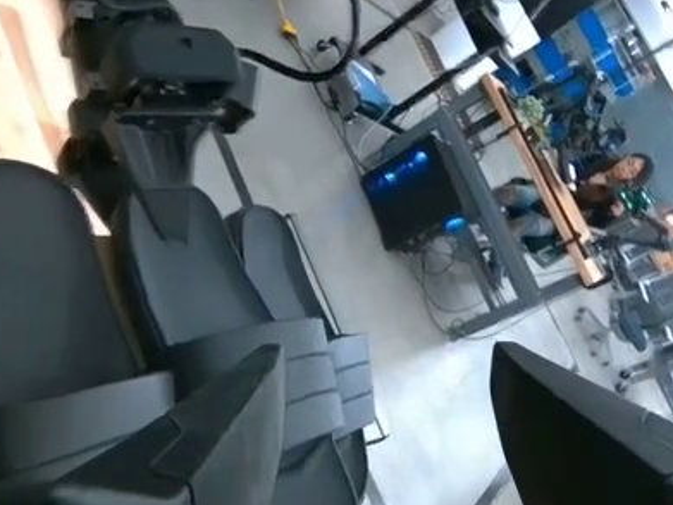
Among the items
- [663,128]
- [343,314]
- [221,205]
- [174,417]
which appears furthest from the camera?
[663,128]

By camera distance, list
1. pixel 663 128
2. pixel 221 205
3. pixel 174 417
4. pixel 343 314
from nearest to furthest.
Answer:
pixel 174 417 < pixel 221 205 < pixel 343 314 < pixel 663 128

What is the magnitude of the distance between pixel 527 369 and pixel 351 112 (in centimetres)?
339.9

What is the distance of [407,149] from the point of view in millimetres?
3109

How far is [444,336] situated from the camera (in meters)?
3.236

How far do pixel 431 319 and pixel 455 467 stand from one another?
83.4 centimetres

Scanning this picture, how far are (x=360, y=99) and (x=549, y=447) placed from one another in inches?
133.68

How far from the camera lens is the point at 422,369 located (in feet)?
9.423

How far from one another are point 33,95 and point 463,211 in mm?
2563

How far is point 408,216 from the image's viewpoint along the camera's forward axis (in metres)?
3.077

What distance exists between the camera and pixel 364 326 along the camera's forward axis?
2.592m

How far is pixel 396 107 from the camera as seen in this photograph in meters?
3.496

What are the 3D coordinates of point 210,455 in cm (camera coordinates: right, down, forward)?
(-1.4, 2.3, 6.2)

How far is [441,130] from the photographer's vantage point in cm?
309.1

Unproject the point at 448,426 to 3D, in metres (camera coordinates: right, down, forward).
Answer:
(0.572, 0.889, 2.825)

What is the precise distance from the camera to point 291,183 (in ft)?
8.644

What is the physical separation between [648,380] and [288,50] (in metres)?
3.218

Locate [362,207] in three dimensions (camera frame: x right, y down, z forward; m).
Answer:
(0.143, -0.245, 3.109)

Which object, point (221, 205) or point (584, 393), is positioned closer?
point (584, 393)

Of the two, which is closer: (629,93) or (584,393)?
(584,393)

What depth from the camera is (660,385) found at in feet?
12.417

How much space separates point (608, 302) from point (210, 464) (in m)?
4.306
